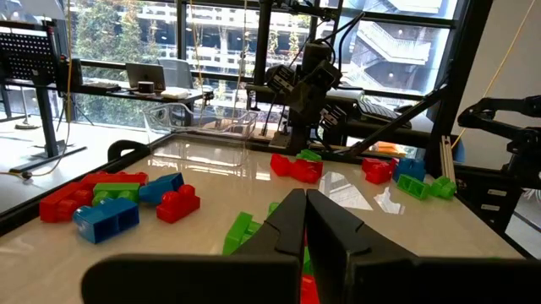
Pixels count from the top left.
**Which one's nearer, the spot at [86, 230] or the spot at [128, 283]? Answer in a sentence.**
Of the spot at [86, 230] and the spot at [128, 283], the lower depth value goes to the spot at [128, 283].

**Work out whether the spot at [467, 168] or the spot at [188, 40] is the more distant one. Answer in a sentence.**
Between the spot at [188, 40] and the spot at [467, 168], the one that lies farther from the camera is the spot at [188, 40].

**For the spot at [54, 107] and the spot at [43, 28], which is farther from the camera? Answer in a sentence.**
Measured from the camera, the farther of the spot at [54, 107] and the spot at [43, 28] is the spot at [54, 107].

**Is the spot at [39, 88] less than 0.8 m from the camera?**
no

**Give the 3D distance separating the spot at [39, 88] and the spot at [86, 230]. Answer in a sentence.**
A string stretched from the spot at [39, 88] to the spot at [86, 230] would measure 2.33 m.

